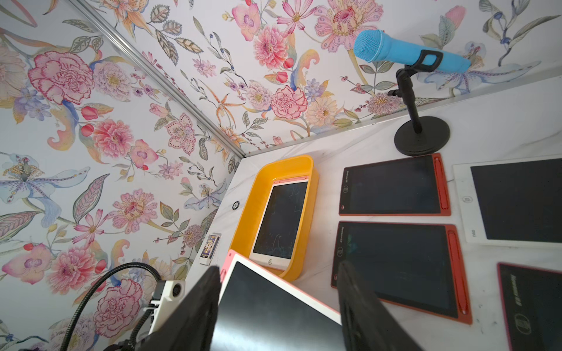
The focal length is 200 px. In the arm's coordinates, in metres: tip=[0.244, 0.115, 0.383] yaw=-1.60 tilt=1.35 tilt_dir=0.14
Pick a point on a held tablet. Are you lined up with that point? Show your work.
Held tablet: pixel (273, 304)
Where the gripper would land if it went straight down: below the image
Error right in the image ≈ -0.133 m
Error up in the image ≈ 0.048 m
Image right, in the arm's axes = (cos(yaw), sin(yaw)) = (cos(-1.60), sin(-1.60)) = (-0.029, -1.000)
Image up, in the arm's axes = (-sin(yaw), cos(yaw)) = (1.000, -0.029)
Move = error right × image right + error up × image up = -0.133 × (-0.029, -1.000) + 0.048 × (1.000, -0.029) = (0.052, 0.132) m
Target = tip + move = (0.244, 0.115) + (0.052, 0.132) = (0.296, 0.247) m
Length of the move = √(0.052² + 0.132²) = 0.142 m
Lined up (within 0.02 m)? 0.142 ≥ 0.02, so no
